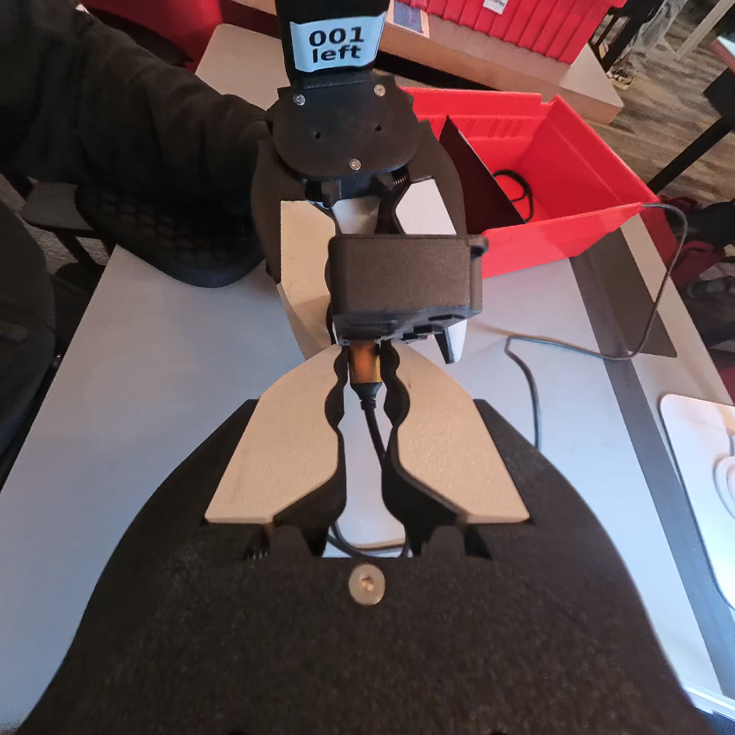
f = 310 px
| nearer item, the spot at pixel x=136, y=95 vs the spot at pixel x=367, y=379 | the spot at pixel x=367, y=379 |
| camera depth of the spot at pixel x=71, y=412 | 233 millimetres |
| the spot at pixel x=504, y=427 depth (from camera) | 85 millimetres |
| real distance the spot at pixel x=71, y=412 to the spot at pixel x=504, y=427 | 302 millimetres |
